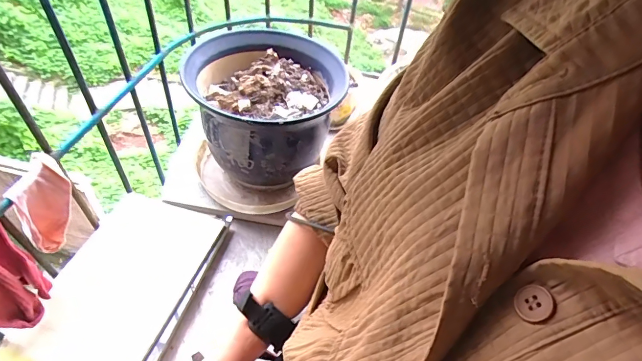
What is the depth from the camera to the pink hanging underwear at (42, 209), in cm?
55.8
